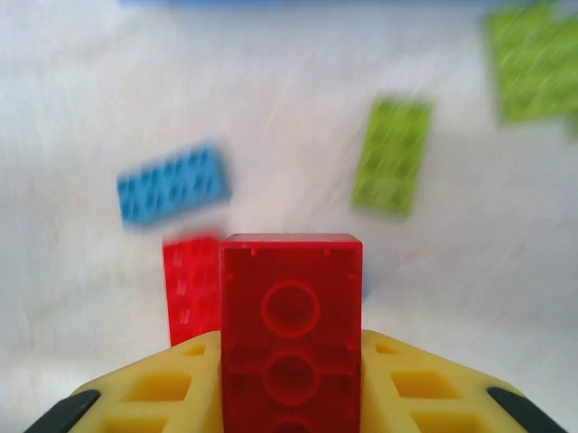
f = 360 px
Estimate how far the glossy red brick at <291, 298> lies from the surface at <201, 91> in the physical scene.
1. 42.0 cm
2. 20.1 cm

2.

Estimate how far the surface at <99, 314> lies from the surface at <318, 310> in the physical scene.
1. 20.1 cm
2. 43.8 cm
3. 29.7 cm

1.

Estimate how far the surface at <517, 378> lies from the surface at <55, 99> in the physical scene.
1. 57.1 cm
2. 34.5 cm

2.

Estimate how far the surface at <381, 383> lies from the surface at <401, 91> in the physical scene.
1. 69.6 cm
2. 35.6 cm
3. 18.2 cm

3.

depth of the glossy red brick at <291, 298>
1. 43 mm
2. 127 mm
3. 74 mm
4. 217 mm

3.

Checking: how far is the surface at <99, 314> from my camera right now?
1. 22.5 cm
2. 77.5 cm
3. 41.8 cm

1.

